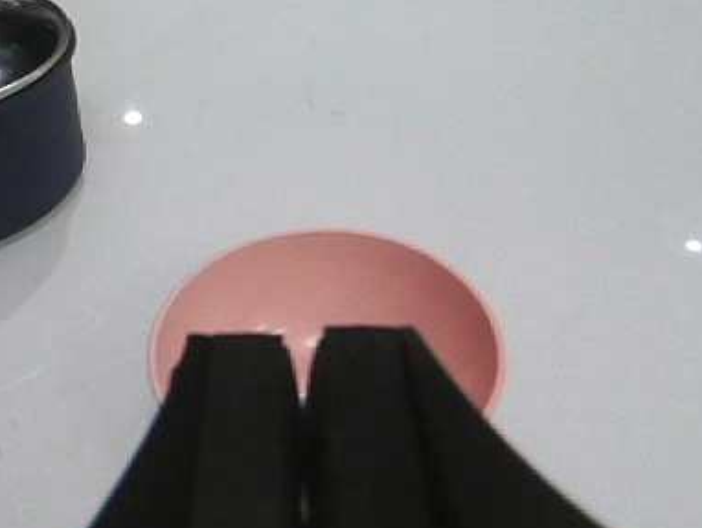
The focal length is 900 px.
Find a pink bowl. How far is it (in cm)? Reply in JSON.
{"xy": [293, 284], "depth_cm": 40.3}
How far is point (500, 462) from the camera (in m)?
0.084
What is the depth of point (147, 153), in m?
0.562
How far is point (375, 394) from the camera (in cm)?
10.0
